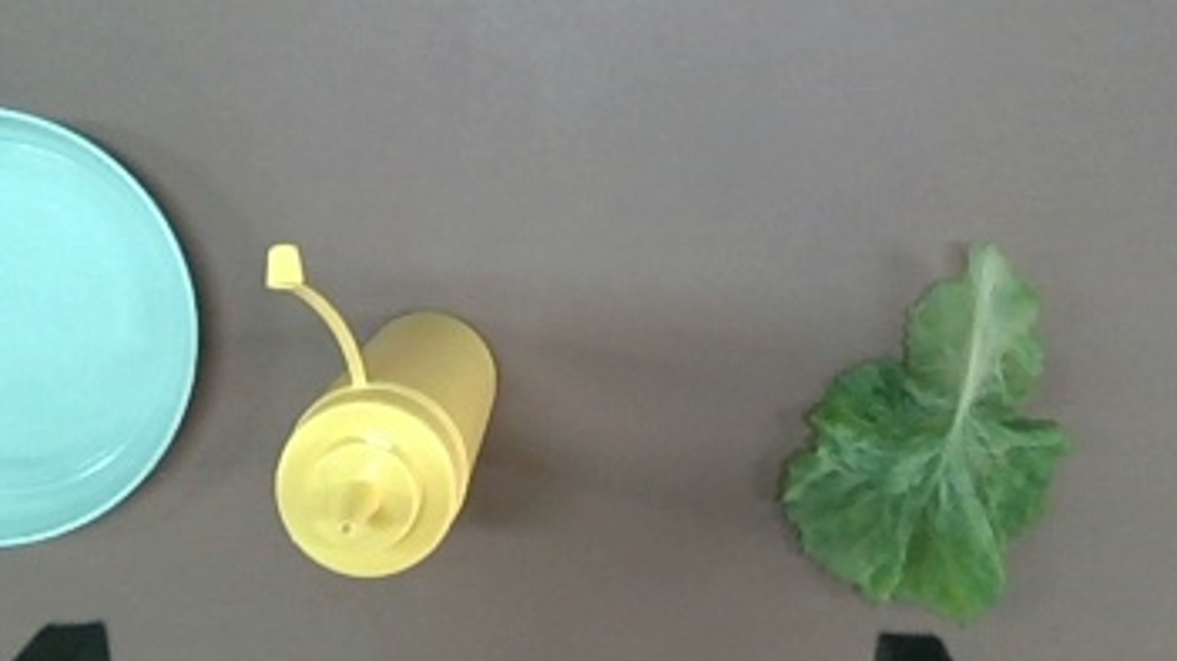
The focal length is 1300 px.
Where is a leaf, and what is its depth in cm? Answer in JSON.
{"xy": [923, 471], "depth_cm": 58.0}
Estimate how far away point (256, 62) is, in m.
0.59
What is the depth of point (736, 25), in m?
0.58
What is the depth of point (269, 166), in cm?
59.0
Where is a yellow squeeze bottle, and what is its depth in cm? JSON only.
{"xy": [377, 458], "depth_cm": 42.5}
